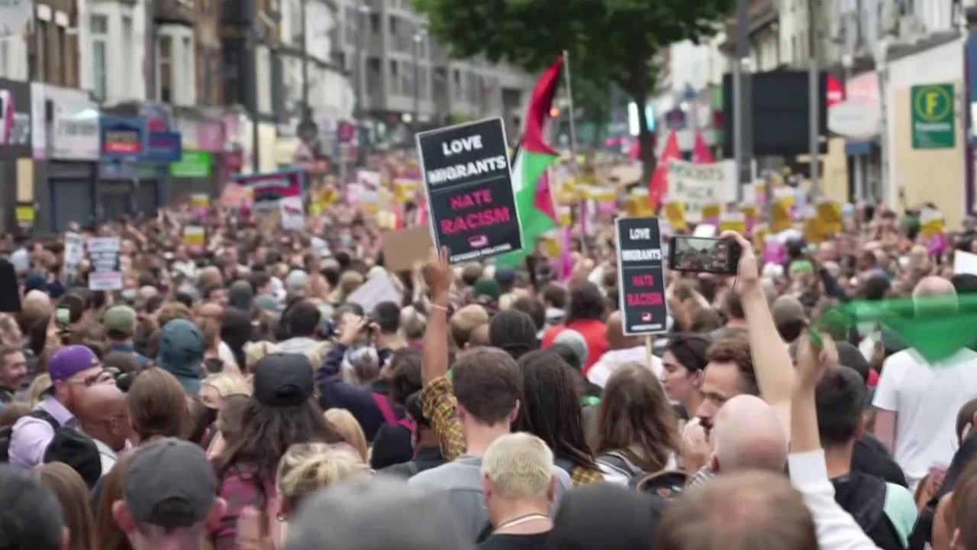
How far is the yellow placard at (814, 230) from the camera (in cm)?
2548.4
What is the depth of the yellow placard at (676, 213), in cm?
2651.6
